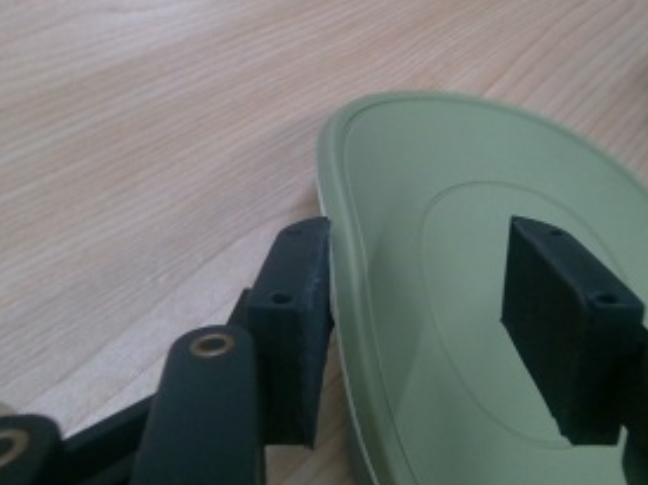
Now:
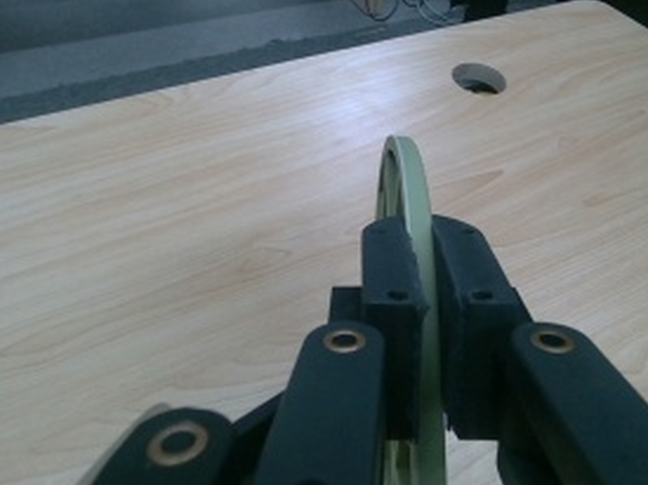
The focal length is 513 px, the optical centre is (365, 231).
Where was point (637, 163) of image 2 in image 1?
out of view
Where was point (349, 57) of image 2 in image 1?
out of view
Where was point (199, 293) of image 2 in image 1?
out of view
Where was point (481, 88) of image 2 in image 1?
out of view
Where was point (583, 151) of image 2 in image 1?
out of view
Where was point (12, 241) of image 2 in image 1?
out of view
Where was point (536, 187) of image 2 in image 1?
out of view
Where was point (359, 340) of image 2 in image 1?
on the gripper
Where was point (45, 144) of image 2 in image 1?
out of view
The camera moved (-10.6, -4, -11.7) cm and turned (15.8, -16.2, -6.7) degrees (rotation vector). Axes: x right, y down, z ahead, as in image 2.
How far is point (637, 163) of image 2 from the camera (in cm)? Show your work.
In image 1: out of view, so can't triangulate
Depth by eye: about 40.1 cm
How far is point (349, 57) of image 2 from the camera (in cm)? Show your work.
In image 1: out of view, so can't triangulate
Depth by eye: about 45.2 cm
